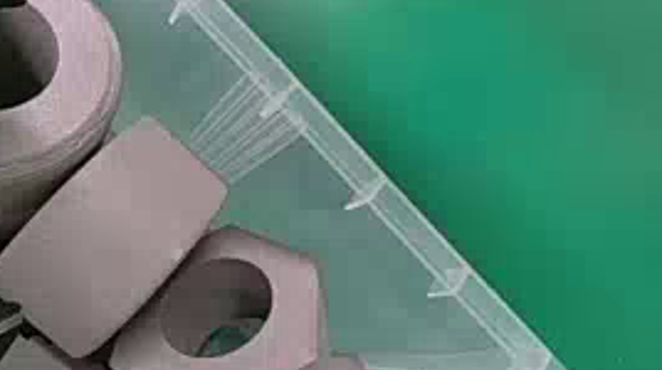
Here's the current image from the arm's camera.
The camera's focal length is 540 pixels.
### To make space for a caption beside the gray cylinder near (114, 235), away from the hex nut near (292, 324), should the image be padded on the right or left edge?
Left.

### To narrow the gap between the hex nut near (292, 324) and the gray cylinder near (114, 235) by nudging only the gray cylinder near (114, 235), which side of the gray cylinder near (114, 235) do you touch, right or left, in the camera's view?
Left.

